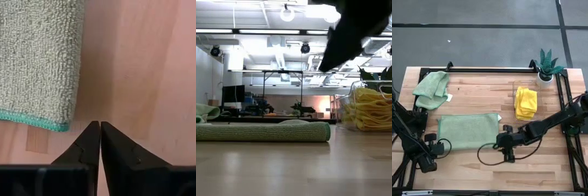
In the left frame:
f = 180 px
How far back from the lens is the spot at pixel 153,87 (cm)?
~12.8 centimetres
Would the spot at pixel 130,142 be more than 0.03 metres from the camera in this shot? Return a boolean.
true
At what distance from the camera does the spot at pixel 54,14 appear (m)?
~0.097 metres
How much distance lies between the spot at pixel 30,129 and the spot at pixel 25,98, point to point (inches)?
~1.1 inches
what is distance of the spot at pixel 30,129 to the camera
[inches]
~4.9 inches
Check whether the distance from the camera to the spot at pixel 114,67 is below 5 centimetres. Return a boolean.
false
